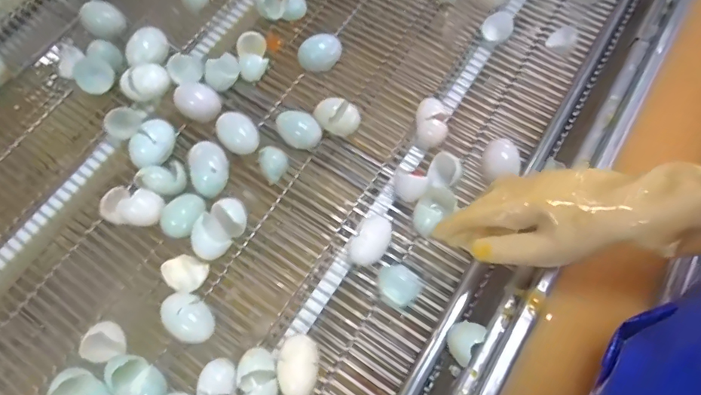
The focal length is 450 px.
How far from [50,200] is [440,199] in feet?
1.550

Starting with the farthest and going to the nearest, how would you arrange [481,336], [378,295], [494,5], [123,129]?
[494,5]
[123,129]
[378,295]
[481,336]

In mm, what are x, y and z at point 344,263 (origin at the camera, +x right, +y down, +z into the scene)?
(-6, 75, 515)

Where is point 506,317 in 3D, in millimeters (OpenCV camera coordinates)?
(152, 118, 441)

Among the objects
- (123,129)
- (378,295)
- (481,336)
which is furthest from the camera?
(123,129)

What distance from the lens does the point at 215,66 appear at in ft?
1.917

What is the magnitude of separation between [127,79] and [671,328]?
0.613 m

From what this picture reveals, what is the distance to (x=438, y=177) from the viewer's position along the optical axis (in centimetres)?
54.9

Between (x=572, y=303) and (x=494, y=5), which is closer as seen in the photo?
(x=572, y=303)

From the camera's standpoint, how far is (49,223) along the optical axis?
0.546m

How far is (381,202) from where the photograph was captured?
0.545 meters

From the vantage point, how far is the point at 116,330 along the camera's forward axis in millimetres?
472

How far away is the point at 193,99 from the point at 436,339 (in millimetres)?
409

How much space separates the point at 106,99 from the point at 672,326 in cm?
65.5

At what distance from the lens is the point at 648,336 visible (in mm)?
314

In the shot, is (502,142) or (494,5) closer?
(502,142)

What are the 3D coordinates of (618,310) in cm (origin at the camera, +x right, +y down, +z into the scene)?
(26.6, 11.2, 44.6)

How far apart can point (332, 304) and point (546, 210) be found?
24.9 centimetres

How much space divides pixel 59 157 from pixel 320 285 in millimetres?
369

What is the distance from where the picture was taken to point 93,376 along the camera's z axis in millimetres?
457

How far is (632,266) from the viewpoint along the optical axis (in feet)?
1.417

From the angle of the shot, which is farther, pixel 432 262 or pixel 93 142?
pixel 93 142

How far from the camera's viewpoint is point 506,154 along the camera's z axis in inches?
21.39
